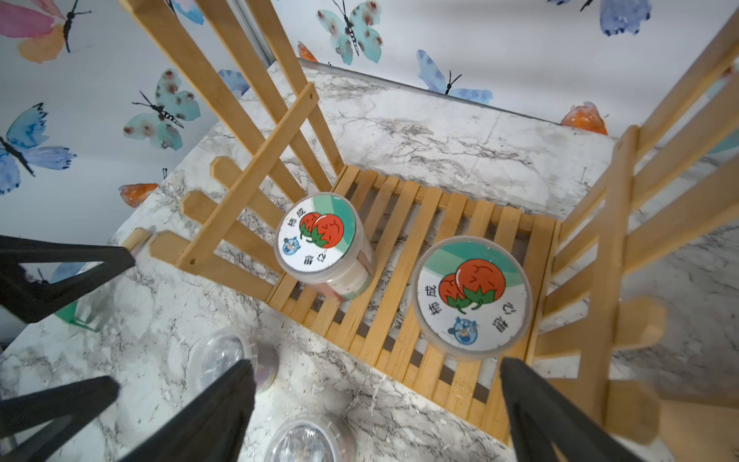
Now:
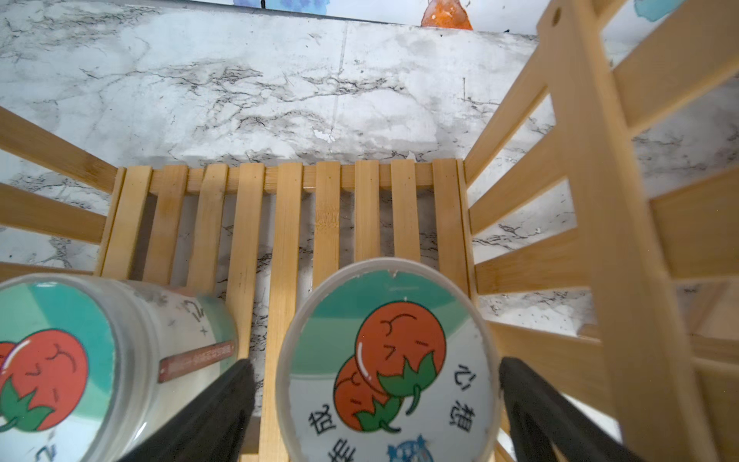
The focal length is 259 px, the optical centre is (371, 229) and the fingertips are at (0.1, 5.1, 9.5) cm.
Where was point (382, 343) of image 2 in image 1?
[471, 274]
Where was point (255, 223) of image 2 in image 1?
[403, 216]
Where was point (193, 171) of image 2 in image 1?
[379, 177]
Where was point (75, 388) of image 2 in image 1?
[337, 238]
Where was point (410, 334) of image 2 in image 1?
[487, 277]
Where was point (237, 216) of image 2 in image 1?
[394, 209]
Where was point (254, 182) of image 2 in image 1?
[411, 193]
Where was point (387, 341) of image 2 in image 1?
[473, 275]
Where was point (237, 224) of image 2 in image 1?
[393, 214]
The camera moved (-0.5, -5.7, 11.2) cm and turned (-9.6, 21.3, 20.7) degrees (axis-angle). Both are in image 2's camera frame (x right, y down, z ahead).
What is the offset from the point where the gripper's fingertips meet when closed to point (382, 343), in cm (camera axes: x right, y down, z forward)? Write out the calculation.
In image 1: (471, 274)
Lens distortion: small
Corrected for the turn = (471, 274) rotated by (9.6, -21.3, -20.7) degrees = (373, 210)
Disparity in y = 210 - 343 = -133 px
Pixels from centre = 210 - 229 = -19 px
Depth = (focal length · move down - pixels from centre · move ahead) / disparity = (259 · (-5.7) - (-19) · 11.2) / (-133) = (-1476.3 - (-212.8)) / (-133) = -1263.5 / (-133) = 9.5 cm
Right of the camera ≈ 0.4 cm
Down from the camera ≈ 3.9 cm
From the fingertips = (right, down, depth) - fingertips = (0.4, 3.9, 9.5) - (0.1, 5.1, 9.5) = (0.3, -1.2, 0.0) cm
Between the fingers? maybe
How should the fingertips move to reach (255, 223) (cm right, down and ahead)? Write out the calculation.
In image 1: (403, 216)
Lens distortion: small
Corrected for the turn = (403, 216) rotated by (9.6, -21.3, -20.7) degrees = (291, 178)
Disparity in y = 178 - 223 = -45 px
Pixels from centre = 178 - 229 = -51 px
Depth = (focal length · move down - pixels from centre · move ahead) / disparity = (259 · (-5.7) - (-51) · 11.2) / (-45) = (-1476.3 - (-571.2)) / (-45) = -905.1 / (-45) = 20.1 cm
Right of the camera = (x - centre x) · depth / focal length = (255 - 371) · 20.1 / 259 = -9.0 cm
Down from the camera = (y - centre y) · depth / focal length = (223 - 229) · 20.1 / 259 = -0.5 cm
From the fingertips = (right, down, depth) - fingertips = (-9.0, -0.5, 20.1) - (0.1, 5.1, 9.5) = (-9.1, -5.6, 10.6) cm
Between the fingers? no
